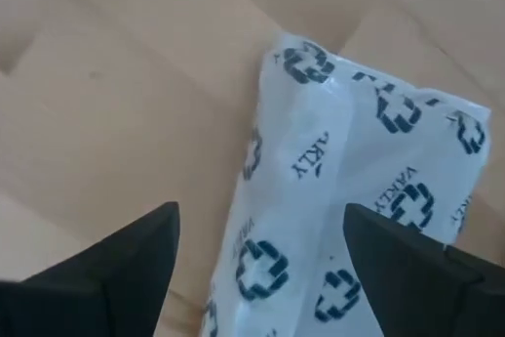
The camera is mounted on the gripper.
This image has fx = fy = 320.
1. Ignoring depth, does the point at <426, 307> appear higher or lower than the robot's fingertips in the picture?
lower
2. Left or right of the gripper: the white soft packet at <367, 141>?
right
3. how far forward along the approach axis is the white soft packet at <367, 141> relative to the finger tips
approximately 13mm
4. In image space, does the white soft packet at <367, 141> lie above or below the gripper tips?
above
